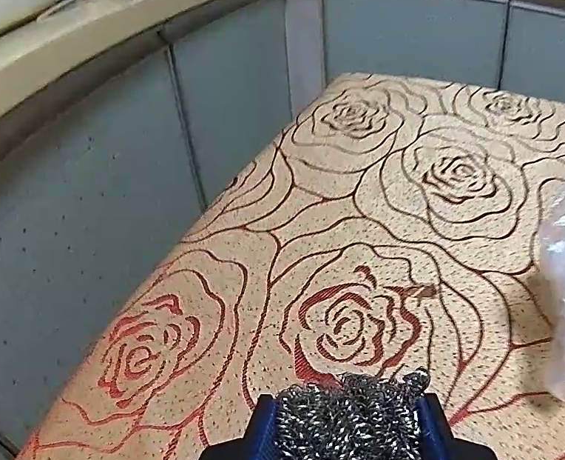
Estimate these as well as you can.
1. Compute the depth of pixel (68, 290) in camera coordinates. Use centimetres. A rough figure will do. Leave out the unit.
40
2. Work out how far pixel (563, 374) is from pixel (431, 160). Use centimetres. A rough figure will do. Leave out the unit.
19
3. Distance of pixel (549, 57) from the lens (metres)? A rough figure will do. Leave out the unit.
0.75
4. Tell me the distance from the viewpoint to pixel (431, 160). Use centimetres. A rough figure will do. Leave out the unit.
30
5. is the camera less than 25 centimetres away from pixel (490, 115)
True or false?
false
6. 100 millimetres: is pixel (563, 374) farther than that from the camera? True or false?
true
